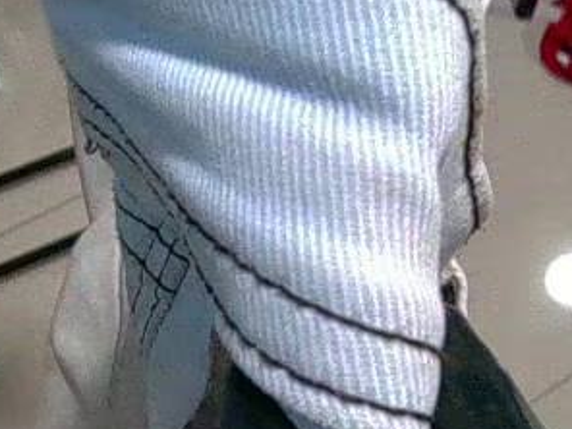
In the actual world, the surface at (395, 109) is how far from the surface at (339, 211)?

The real-world distance between the surface at (395, 109) and the surface at (339, 211) is approximately 0.9 cm.

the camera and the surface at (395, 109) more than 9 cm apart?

No.

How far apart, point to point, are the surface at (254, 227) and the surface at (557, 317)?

Straight-line distance, the surface at (254, 227) to the surface at (557, 317): 93.4 cm.

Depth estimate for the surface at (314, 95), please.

The estimated depth of the surface at (314, 95) from the camera is 6.3 cm.

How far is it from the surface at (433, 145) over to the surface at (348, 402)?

The vector from the surface at (433, 145) to the surface at (348, 402) has a length of 2.2 cm.

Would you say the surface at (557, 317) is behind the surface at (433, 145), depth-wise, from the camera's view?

Yes.

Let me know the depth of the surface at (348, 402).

Looking through the camera, the surface at (348, 402) is about 6.1 cm away.

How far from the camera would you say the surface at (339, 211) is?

Looking through the camera, the surface at (339, 211) is about 6.2 cm away.

